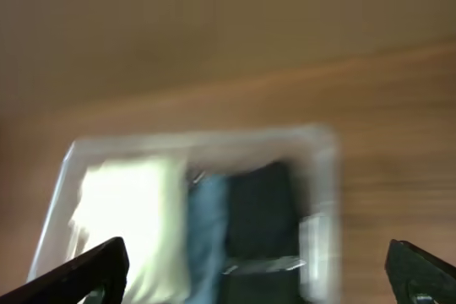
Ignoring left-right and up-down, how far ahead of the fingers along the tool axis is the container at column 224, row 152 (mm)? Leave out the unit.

313

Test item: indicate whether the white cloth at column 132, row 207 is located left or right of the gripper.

left

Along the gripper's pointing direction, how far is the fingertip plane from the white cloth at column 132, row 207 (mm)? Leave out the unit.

221

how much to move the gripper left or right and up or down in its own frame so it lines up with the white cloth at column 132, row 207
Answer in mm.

174 to the left, 144 down

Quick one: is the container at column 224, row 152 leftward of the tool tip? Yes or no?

yes

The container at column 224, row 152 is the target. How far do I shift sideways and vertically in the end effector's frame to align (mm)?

63 to the left, 107 down

